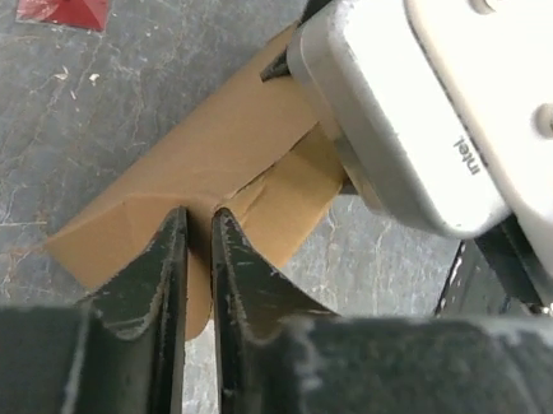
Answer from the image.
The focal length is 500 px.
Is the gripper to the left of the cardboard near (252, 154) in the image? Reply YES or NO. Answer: YES.
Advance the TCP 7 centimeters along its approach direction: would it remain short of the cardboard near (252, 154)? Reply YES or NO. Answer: NO.
